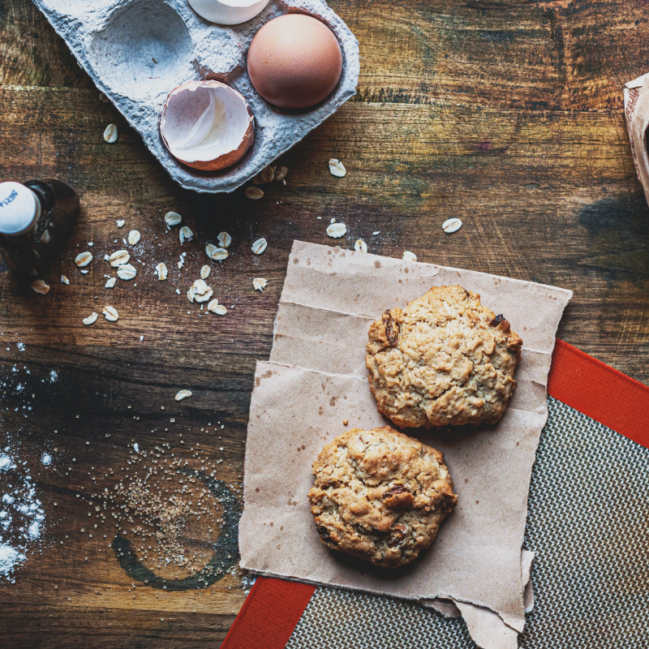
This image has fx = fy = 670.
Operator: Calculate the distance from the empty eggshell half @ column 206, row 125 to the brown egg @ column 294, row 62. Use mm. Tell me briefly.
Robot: Somewhere around 51 mm.
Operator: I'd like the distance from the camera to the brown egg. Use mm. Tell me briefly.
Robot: 295 mm.
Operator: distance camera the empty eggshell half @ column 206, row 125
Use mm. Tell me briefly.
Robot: Estimated at 314 mm.
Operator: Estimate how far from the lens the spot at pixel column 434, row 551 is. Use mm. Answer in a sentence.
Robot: It's about 318 mm away.
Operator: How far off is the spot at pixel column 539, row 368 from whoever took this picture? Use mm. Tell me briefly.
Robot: About 321 mm.
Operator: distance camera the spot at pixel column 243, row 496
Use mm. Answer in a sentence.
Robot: It's about 324 mm away.
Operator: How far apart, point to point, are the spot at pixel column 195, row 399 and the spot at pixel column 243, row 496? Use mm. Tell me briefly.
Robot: Somewhere around 53 mm.
